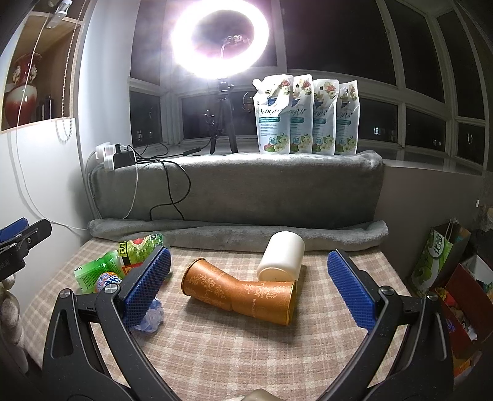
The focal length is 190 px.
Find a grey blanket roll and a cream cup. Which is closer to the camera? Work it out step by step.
Grey blanket roll: at (237, 233), depth: about 41.0 cm
Cream cup: at (282, 258), depth: about 28.9 cm
Compare the depths: 28.9 < 41.0
Closer to the camera: cream cup
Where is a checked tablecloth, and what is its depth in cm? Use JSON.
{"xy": [246, 349], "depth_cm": 19.5}
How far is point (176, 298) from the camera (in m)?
0.28
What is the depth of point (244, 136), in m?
1.16
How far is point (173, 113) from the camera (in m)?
1.07
